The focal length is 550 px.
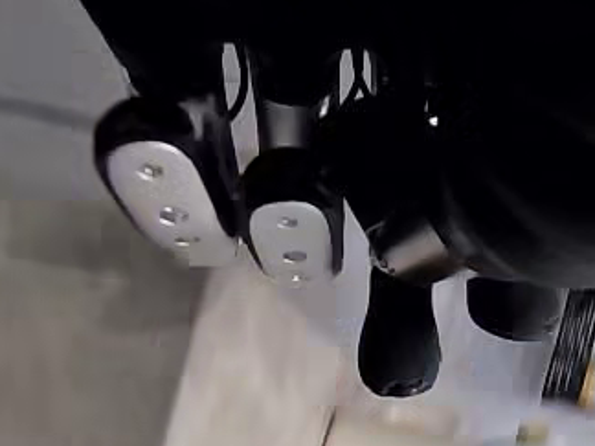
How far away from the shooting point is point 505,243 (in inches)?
2.78

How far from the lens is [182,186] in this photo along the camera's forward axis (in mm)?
97

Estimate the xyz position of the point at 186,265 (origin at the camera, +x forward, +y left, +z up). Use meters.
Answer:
(0.128, 0.024, -0.010)

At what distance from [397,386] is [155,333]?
2.23 inches

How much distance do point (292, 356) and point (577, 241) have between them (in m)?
0.16

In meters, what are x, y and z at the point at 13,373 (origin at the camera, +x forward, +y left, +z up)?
(0.138, 0.066, -0.036)

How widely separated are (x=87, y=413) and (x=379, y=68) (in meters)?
0.10

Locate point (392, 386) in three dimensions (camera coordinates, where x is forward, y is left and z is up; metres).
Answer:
(0.120, -0.021, -0.037)

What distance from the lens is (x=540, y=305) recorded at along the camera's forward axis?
10.5 centimetres

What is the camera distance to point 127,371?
0.13 m

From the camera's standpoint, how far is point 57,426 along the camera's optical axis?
0.13m

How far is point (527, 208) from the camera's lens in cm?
6.5

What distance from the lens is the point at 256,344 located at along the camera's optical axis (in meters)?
0.16

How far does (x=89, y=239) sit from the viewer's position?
144 millimetres

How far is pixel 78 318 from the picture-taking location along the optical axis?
140 millimetres

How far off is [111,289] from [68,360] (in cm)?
1.9
